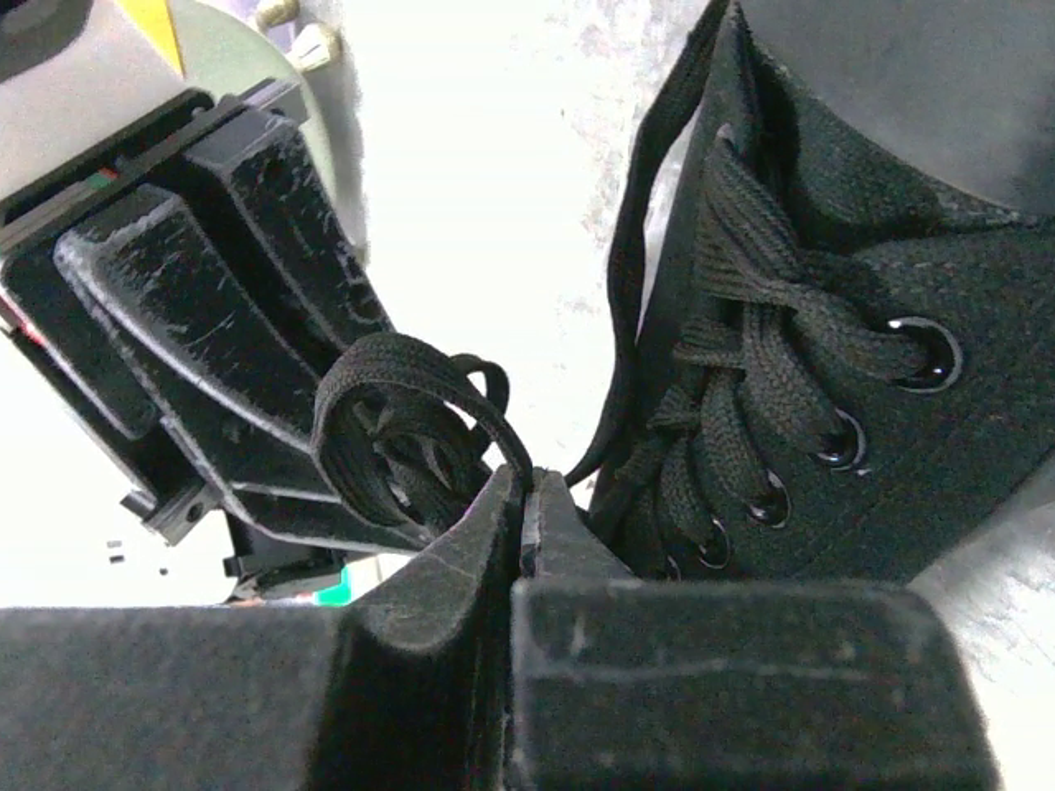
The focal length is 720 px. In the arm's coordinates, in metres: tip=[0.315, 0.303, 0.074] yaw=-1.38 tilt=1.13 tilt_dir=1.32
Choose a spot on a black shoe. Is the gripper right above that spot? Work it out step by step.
Black shoe: pixel (920, 350)
Going straight down, the gripper lands at: (770, 413)
Gap right in the picture ≈ 0.066 m
Gap up in the picture ≈ 0.051 m
Picture right, in the arm's axes = (cos(yaw), sin(yaw)) = (cos(-1.38), sin(-1.38)) = (0.190, -0.982)
Picture up, in the arm's axes = (-sin(yaw), cos(yaw)) = (0.982, 0.190)
Move = gap right * picture right + gap up * picture up = 0.066 * (0.190, -0.982) + 0.051 * (0.982, 0.190) = (0.063, -0.055) m
New position = tip + move = (0.315, 0.303) + (0.063, -0.055) = (0.378, 0.248) m
Distance to move = sqrt(0.063^2 + (-0.055)^2) = 0.084 m
Lined up (within 0.02 m)? 0.084 >= 0.02, so no
